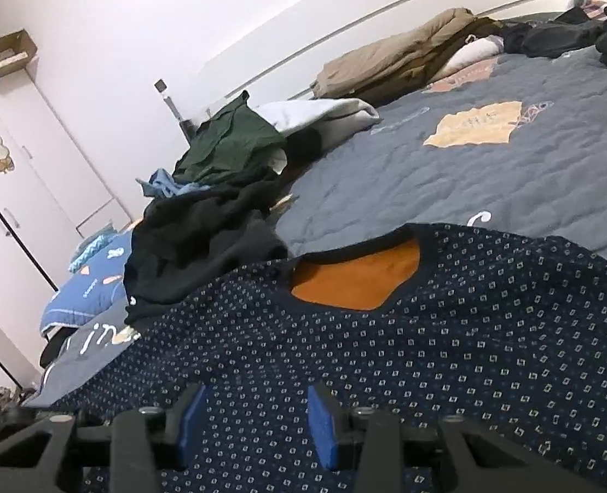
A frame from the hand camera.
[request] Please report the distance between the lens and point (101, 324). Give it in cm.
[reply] approximately 73.1cm
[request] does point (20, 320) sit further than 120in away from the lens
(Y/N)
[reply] N
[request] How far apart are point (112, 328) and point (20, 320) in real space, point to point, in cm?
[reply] approximately 143.6cm
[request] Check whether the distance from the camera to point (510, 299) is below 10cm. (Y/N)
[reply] N
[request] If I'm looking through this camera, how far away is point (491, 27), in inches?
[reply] approximately 44.8in
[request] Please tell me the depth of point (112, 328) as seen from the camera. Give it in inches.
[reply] approximately 28.4in
